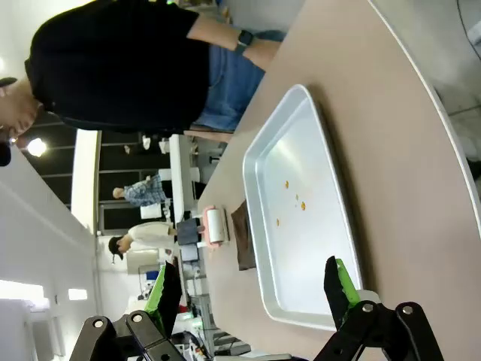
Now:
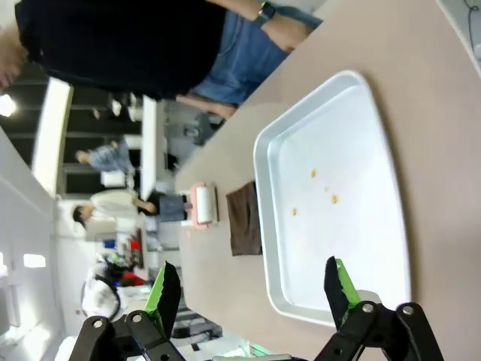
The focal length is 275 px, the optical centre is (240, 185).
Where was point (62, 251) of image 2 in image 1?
[104, 284]
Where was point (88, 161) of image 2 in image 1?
[123, 195]
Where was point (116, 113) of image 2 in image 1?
[146, 147]
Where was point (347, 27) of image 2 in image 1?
[298, 43]
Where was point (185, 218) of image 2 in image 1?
[199, 240]
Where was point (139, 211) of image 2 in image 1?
[175, 240]
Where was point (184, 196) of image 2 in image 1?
[197, 220]
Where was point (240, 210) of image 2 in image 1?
[241, 226]
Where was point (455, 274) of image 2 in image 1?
[407, 266]
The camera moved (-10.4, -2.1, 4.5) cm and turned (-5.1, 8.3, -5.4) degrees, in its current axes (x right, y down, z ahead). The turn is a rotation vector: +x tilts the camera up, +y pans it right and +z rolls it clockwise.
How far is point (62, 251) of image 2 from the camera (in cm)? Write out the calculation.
In image 1: (104, 284)
Lens distortion: too large to triangulate
Depth ≈ 429.2 cm
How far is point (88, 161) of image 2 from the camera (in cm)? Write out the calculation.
In image 1: (123, 195)
Lens distortion: too large to triangulate
Depth ≈ 372.4 cm
